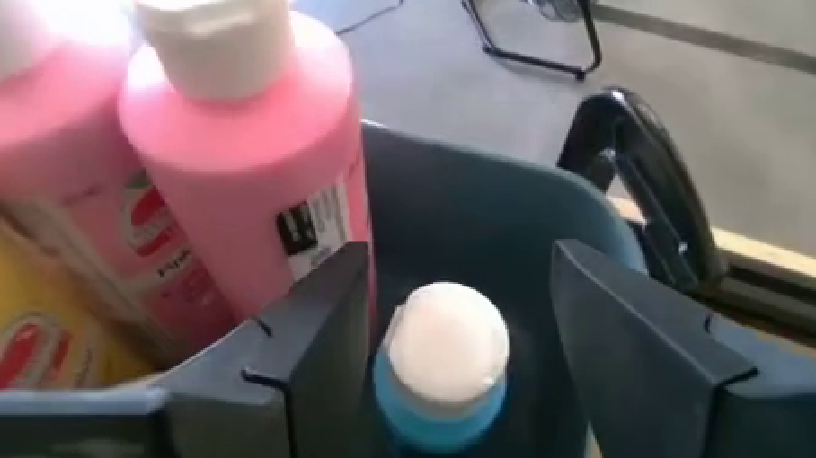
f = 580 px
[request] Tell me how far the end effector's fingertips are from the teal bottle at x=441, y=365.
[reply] 2.7 centimetres
